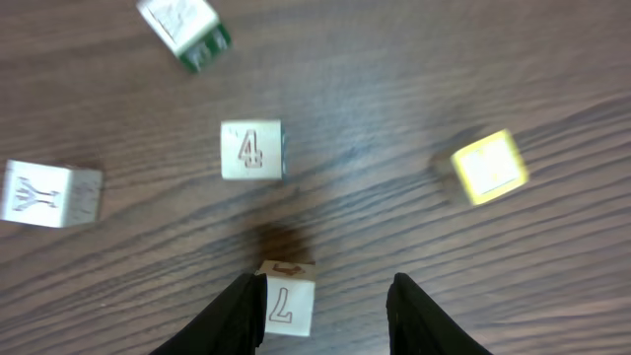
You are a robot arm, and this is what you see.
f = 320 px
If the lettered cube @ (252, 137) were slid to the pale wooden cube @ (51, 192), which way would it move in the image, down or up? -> down
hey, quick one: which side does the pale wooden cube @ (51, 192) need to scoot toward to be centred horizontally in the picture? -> right
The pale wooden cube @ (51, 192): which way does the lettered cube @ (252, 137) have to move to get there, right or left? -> left
